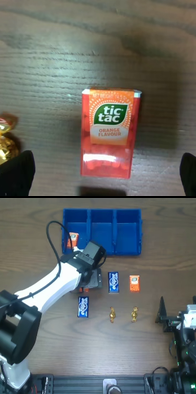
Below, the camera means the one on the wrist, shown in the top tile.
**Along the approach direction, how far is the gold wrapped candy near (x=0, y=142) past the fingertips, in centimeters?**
For the fingertips to be even with the gold wrapped candy near (x=0, y=142), the arm must advance 2.3 cm.

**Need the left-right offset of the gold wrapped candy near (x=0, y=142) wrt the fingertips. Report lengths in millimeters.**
Seen from the wrist camera, the gold wrapped candy near (x=0, y=142) is offset from the fingertips by 76 mm to the left.

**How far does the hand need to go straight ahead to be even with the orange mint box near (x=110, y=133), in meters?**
The along-axis distance from the fingertips to the orange mint box near (x=110, y=133) works out to 0.027 m.

